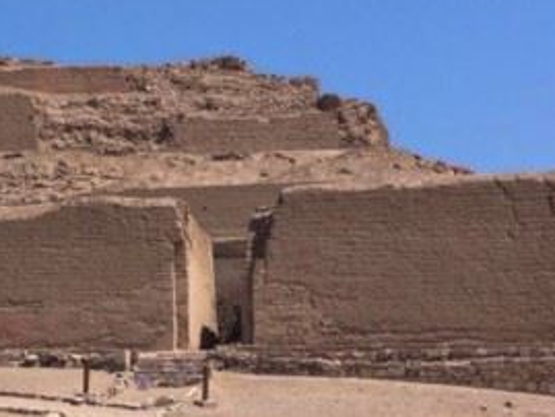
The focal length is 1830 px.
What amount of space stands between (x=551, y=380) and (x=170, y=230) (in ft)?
20.9

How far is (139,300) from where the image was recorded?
27020mm

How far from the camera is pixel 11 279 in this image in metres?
27.4

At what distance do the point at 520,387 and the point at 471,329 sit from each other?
2.87 metres

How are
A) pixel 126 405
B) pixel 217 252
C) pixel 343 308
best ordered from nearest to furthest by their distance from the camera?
pixel 126 405, pixel 343 308, pixel 217 252

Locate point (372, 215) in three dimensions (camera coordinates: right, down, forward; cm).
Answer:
(140, 11, 2751)

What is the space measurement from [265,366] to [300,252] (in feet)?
10.8

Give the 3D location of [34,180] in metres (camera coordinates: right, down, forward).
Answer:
(-4.65, -0.54, 34.88)

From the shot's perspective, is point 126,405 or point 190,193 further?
point 190,193

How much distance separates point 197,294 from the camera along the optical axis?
28452 millimetres

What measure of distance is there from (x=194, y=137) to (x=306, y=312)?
13532 mm

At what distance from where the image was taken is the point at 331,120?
39.9 m

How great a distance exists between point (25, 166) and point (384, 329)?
37.7 ft

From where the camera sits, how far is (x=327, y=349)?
26.6m

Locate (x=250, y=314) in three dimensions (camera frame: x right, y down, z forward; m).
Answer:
(-0.41, 1.63, 28.18)

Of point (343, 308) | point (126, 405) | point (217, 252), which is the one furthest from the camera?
point (217, 252)

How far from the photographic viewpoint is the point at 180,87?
42937mm

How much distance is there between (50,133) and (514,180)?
1432 centimetres

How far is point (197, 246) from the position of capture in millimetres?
29327

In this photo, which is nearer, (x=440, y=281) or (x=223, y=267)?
(x=440, y=281)

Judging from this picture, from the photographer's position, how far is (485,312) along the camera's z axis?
2695 centimetres

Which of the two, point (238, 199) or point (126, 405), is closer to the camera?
point (126, 405)

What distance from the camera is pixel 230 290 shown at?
33.7 metres
